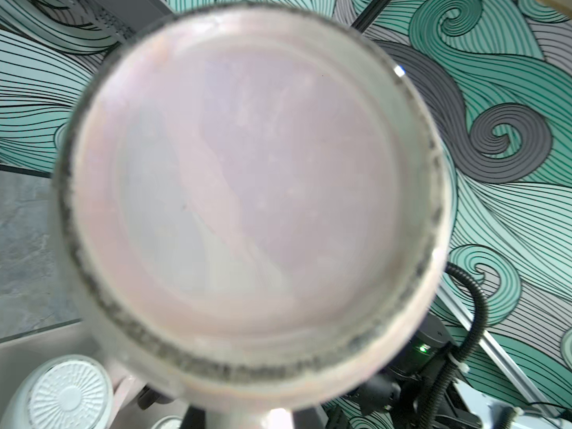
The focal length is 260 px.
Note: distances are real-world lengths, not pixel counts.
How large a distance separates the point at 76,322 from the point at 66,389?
0.510 ft

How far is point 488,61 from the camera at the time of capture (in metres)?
0.699

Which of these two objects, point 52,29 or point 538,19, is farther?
point 538,19

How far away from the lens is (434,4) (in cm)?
75.1

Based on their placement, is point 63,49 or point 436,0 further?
point 436,0

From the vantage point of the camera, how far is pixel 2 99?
1.275 feet

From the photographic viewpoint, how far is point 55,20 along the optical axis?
0.373 metres

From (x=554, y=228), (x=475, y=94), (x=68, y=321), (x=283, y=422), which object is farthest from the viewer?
(x=475, y=94)

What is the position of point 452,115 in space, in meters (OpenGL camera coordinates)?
(0.402, 0.228, -0.718)

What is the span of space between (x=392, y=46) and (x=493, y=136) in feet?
1.118

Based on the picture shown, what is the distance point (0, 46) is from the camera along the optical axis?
0.349m

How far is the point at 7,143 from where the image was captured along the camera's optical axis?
43.1 cm

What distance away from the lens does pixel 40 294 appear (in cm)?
35.0

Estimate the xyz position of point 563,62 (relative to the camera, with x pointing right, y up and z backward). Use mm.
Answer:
(576, 301, -649)

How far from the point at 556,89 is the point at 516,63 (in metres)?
0.093

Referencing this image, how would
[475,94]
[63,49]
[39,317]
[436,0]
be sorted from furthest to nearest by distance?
1. [436,0]
2. [475,94]
3. [63,49]
4. [39,317]

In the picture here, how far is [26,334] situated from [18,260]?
115mm

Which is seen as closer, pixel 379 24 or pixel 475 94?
pixel 475 94

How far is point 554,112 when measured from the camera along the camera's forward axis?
647 millimetres

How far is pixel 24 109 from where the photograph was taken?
0.419 meters

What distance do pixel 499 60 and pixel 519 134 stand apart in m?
0.171

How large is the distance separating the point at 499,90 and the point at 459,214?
280 mm

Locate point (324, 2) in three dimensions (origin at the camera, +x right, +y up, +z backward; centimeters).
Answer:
(9.0, 49.5, -68.4)
